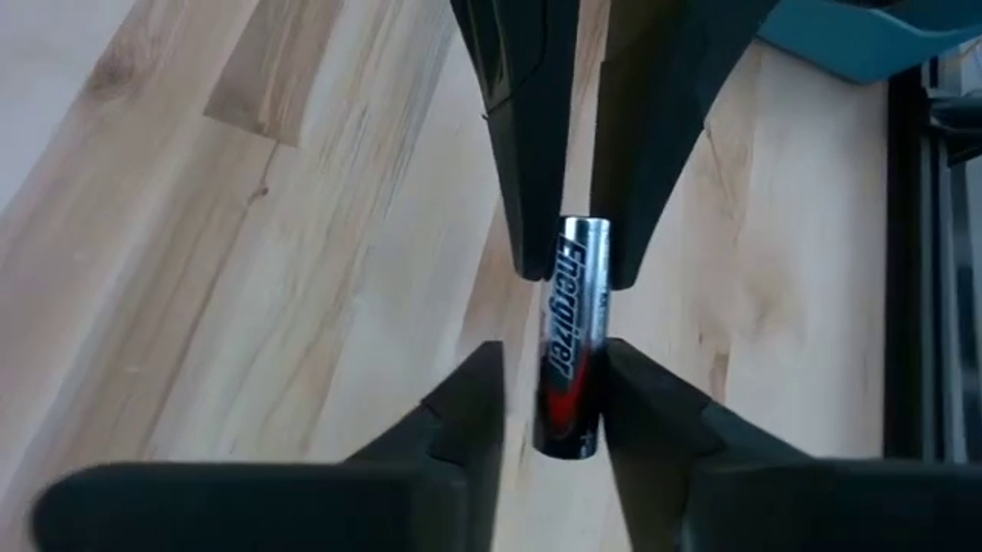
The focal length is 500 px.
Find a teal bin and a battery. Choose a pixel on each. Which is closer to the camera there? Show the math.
Teal bin: at (861, 43), depth ≈ 27.3 cm
Battery: at (577, 285), depth ≈ 9.5 cm
Depths: 9.5 < 27.3
Closer: battery
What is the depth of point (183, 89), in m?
0.208
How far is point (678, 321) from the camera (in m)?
0.240
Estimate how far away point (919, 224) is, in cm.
27.7
